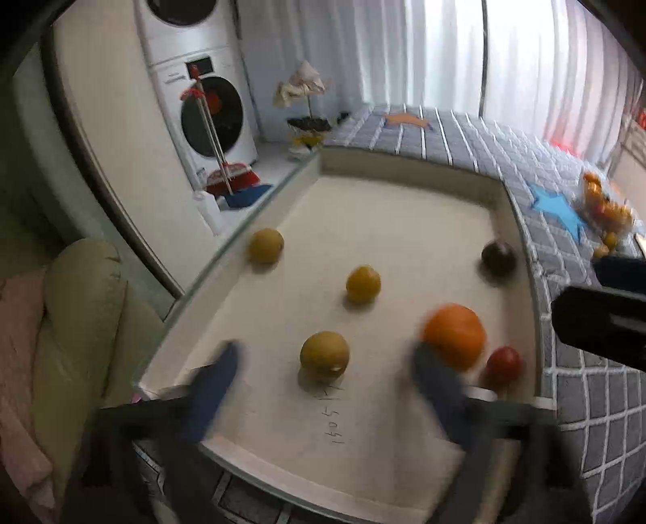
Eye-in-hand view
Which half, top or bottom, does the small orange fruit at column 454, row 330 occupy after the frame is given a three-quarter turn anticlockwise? bottom
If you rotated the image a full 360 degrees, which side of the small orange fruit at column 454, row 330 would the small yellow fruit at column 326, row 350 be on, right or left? left
